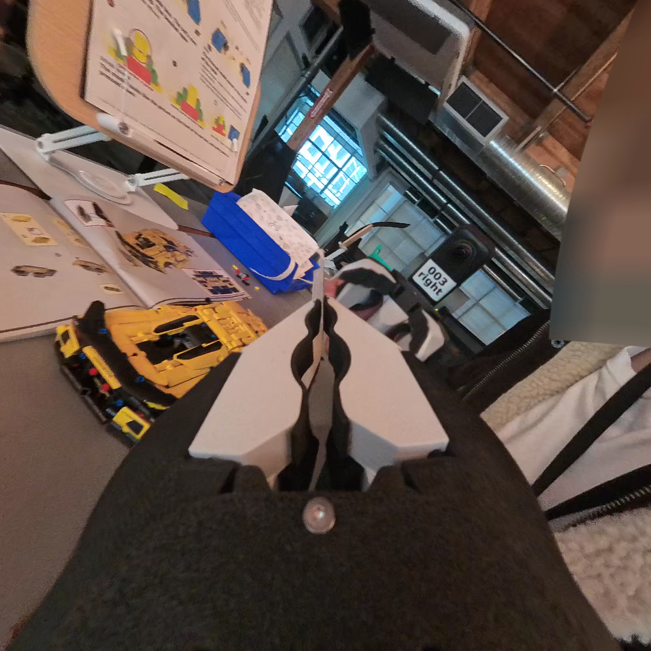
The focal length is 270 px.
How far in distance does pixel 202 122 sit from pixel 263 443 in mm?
553

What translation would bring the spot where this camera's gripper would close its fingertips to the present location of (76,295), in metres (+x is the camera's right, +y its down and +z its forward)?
(-0.242, -0.015, 0.113)

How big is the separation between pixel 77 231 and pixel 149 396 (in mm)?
280

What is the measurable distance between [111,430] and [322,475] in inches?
8.94

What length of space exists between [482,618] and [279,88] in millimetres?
6582

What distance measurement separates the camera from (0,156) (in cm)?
35.0

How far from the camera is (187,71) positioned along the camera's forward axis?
392 mm

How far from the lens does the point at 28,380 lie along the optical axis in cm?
20.0

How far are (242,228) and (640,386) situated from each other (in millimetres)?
692

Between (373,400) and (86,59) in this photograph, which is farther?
(86,59)

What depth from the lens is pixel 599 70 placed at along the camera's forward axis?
2114mm

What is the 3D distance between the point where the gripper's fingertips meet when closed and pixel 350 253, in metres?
4.012

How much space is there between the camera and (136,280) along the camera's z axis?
13.22 inches

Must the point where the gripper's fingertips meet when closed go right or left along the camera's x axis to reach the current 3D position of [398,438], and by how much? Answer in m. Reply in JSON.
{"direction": "right", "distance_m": 0.018}

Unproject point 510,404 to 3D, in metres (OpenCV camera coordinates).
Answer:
(0.196, 0.084, 0.290)

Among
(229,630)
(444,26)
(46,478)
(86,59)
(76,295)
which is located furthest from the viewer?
(444,26)

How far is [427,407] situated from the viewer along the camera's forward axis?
75mm

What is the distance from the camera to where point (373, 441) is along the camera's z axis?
0.221ft

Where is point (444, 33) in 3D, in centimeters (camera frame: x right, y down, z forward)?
(24.5, -60.1, 56.1)

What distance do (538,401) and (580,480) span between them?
0.079m

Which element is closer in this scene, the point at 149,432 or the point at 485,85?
the point at 149,432

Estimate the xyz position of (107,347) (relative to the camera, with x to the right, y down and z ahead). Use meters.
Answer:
(-0.161, 0.016, 0.202)

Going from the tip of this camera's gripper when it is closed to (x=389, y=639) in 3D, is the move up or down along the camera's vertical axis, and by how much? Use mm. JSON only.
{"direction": "down", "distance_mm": 57}

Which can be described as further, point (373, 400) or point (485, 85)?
point (485, 85)

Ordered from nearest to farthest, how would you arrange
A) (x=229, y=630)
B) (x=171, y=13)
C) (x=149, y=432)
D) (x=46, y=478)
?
(x=229, y=630) → (x=149, y=432) → (x=46, y=478) → (x=171, y=13)

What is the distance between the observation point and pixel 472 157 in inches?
130.14

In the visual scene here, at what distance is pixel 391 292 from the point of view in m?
0.266
